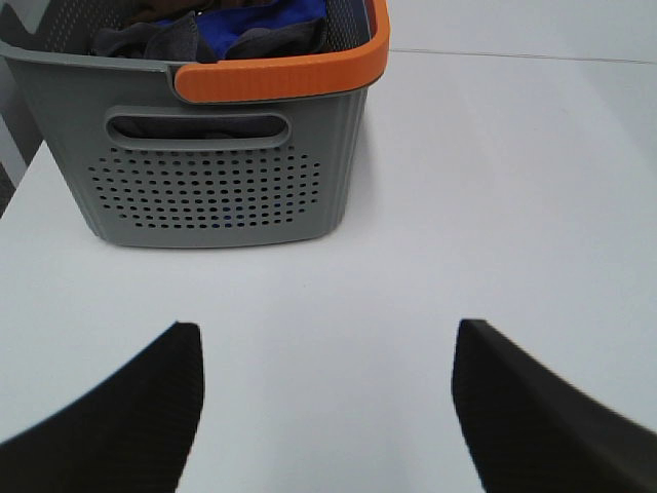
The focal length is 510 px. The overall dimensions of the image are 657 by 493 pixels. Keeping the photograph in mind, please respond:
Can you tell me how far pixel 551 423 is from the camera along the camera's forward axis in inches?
3.01

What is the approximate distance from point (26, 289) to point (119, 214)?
9.8 cm

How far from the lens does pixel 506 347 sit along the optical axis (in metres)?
0.10

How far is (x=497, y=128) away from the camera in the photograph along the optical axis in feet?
1.98

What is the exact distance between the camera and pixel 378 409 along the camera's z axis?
367 mm

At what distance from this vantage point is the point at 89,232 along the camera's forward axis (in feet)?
1.50

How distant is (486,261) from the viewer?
0.47m

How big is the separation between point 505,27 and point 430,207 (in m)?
0.43

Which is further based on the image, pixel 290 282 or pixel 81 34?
pixel 81 34

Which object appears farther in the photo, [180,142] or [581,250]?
[581,250]

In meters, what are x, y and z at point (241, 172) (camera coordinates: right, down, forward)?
(-0.063, -0.039, 0.377)

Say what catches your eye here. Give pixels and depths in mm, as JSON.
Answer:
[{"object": "towel", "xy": [140, 40], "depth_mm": 503}]

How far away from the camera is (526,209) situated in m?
0.51

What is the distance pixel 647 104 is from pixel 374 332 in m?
0.51

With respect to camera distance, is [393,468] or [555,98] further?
[555,98]

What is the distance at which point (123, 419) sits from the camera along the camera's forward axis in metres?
0.08

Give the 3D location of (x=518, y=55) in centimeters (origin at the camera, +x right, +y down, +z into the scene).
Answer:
(27.2, -23.8, 72.2)

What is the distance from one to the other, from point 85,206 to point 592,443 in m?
0.41
